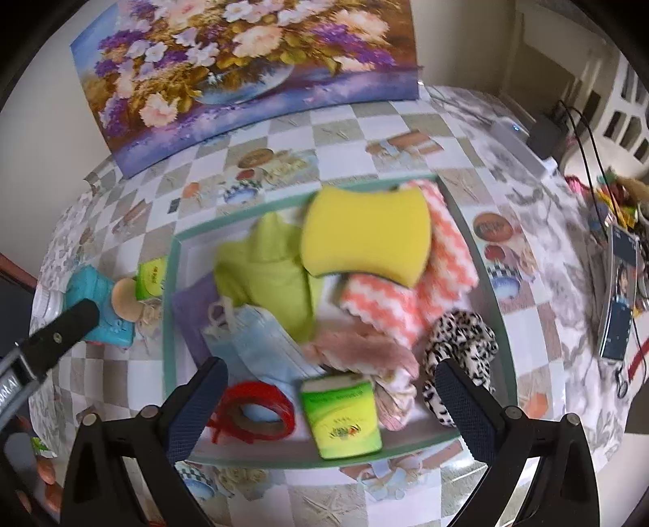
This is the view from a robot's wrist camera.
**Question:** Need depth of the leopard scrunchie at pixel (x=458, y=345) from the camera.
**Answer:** 0.163 meters

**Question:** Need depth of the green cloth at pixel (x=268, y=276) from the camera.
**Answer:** 0.200 meters

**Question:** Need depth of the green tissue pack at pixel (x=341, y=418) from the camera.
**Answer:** 0.150 meters

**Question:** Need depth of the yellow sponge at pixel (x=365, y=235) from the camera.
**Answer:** 0.177 meters

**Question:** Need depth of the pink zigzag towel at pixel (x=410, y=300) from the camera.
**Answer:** 0.186 meters

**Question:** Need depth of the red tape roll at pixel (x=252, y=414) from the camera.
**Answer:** 0.170 meters

